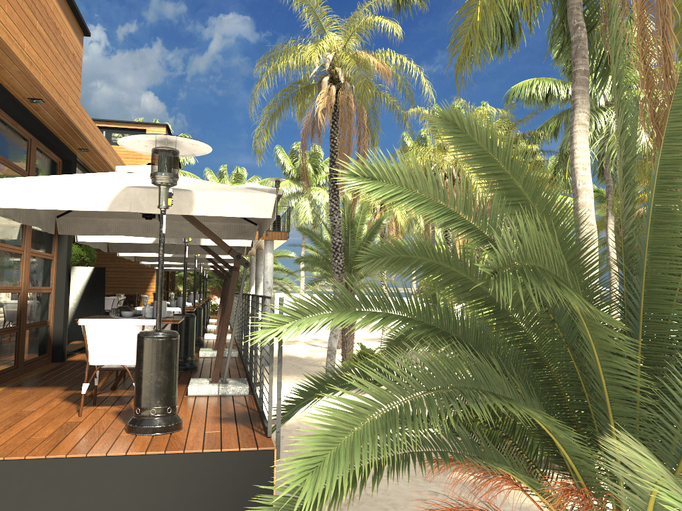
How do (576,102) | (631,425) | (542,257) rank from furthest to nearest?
(576,102), (631,425), (542,257)

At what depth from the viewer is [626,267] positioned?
3961 millimetres

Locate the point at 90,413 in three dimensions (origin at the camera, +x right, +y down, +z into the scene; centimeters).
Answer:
(-207, 140, 488)

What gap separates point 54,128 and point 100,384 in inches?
133

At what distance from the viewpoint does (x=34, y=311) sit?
743 cm

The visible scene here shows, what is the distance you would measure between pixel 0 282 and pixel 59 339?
2.19 metres

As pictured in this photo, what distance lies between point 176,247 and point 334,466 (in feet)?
27.8

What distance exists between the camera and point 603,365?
11.3 feet

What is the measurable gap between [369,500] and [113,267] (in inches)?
614

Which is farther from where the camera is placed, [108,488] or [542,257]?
[108,488]

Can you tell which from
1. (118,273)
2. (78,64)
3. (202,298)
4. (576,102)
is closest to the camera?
(78,64)

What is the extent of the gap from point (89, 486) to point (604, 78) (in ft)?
43.8

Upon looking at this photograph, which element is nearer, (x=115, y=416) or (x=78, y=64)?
(x=115, y=416)

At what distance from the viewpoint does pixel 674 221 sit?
3199 millimetres

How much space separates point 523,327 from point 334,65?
56.2 ft

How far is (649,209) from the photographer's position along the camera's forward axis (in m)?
3.45

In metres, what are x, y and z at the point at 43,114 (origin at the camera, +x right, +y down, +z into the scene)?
(-3.34, -1.46, 6.63)

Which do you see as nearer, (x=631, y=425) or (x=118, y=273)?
(x=631, y=425)

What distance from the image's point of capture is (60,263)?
8.28 m

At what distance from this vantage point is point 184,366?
24.4 ft

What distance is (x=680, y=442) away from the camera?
12.1ft

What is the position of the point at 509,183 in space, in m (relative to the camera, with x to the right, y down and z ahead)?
(1.29, -0.47, 4.53)

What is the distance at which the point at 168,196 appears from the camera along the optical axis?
449 cm
